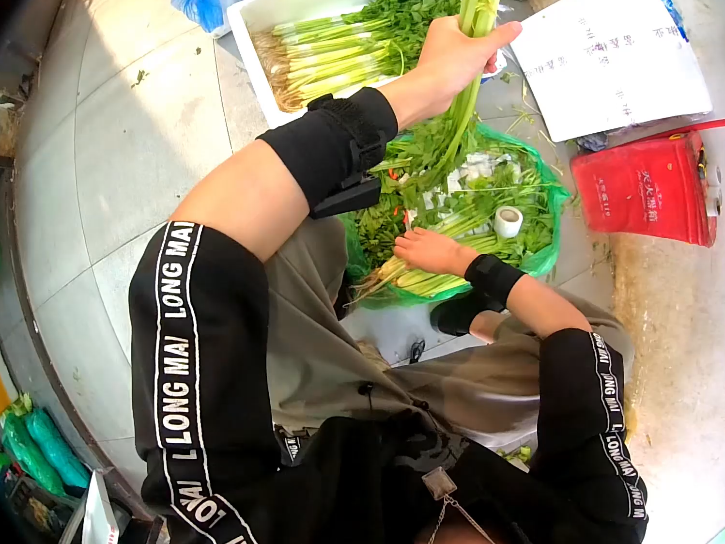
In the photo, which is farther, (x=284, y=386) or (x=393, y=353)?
(x=393, y=353)

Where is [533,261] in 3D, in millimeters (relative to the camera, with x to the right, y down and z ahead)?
(413, -24, 635)

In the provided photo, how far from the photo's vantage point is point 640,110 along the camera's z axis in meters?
0.438

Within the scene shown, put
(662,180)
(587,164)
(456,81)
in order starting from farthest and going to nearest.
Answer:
(587,164), (662,180), (456,81)

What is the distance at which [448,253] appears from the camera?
1.688ft

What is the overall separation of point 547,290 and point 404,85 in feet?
1.086

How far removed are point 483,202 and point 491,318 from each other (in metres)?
0.273

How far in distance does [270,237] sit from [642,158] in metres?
0.980

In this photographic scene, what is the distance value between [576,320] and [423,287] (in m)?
0.363

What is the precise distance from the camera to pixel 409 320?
0.824m

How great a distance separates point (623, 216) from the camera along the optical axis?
2.243 feet

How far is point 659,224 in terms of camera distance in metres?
0.533

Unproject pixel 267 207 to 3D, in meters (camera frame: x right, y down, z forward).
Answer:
(-0.059, -0.040, 0.174)

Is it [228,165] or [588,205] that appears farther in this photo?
[588,205]

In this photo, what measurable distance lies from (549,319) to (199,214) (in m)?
0.399

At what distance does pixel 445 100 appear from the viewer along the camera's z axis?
0.215 meters

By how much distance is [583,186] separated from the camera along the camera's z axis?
816 mm

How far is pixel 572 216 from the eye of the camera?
34.13 inches

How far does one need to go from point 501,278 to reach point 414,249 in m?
0.191

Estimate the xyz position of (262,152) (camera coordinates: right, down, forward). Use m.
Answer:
(-0.065, -0.075, 0.170)

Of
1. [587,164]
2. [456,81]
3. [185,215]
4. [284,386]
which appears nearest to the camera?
[185,215]

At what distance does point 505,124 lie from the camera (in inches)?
30.52
